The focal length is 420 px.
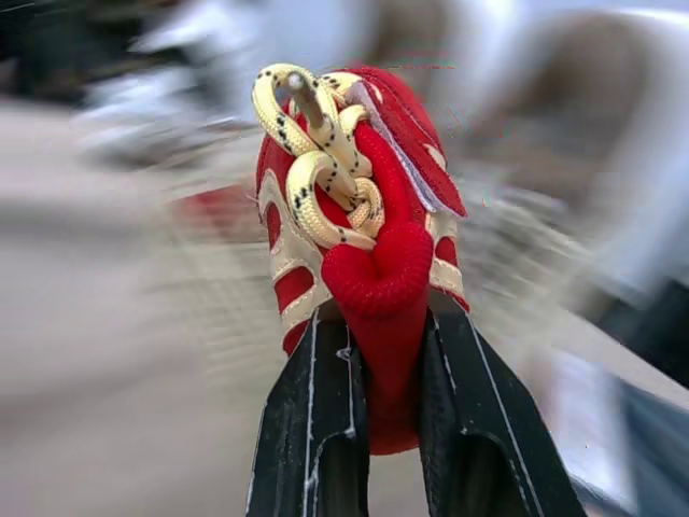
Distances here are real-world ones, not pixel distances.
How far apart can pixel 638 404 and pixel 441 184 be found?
45.4 centimetres

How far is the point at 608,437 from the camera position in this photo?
1.187 feet

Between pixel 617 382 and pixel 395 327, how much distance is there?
0.486 m

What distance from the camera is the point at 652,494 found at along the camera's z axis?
1.052ft

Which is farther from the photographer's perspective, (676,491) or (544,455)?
(676,491)

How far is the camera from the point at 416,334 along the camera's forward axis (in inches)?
2.70

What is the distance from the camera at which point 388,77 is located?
12.2 centimetres

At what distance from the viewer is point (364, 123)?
95 mm

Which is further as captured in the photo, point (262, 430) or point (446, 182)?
point (446, 182)

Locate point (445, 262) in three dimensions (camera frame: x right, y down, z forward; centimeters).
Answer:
(2.4, 0.0, 10.0)

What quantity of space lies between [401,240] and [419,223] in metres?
0.017

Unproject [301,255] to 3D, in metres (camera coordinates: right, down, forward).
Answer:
(-0.010, -0.002, 0.098)

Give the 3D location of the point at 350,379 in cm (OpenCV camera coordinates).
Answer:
(0.1, 1.7, 6.2)

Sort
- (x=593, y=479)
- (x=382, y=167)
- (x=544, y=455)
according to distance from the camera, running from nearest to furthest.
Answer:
(x=544, y=455) → (x=382, y=167) → (x=593, y=479)

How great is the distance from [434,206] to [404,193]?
0.040ft

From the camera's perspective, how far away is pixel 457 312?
74mm

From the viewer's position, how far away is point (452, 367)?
6.3cm

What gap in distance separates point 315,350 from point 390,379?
15 mm

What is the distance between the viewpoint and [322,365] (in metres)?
0.064

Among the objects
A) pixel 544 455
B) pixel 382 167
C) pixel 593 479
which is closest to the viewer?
pixel 544 455

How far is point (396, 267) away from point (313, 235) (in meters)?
0.017

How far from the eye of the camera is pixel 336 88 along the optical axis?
0.101 metres
